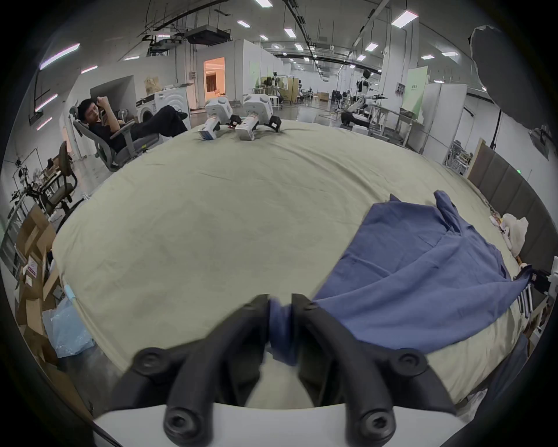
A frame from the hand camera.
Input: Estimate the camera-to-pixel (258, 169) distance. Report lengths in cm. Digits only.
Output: 40.6
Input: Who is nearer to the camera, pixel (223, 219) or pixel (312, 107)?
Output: pixel (223, 219)
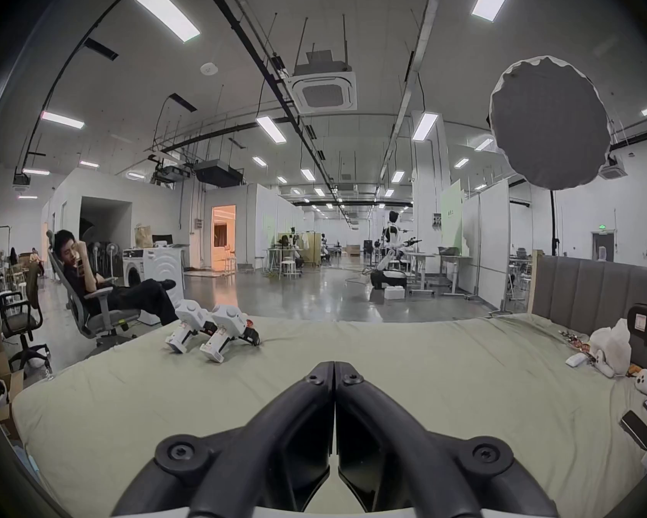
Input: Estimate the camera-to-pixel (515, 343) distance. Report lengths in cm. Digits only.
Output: 59.0
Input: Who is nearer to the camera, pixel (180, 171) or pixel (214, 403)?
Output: pixel (214, 403)
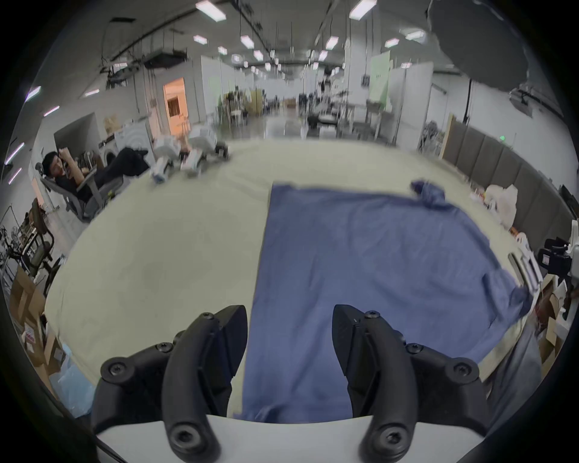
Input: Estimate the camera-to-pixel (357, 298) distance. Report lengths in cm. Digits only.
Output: 24.6
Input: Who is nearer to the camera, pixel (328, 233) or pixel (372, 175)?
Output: pixel (328, 233)
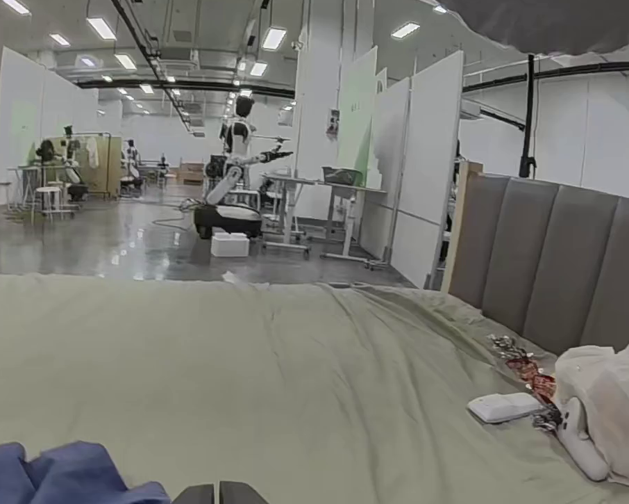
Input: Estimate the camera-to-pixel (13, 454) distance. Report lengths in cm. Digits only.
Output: 23.3
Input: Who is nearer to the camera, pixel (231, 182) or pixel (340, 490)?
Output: pixel (340, 490)
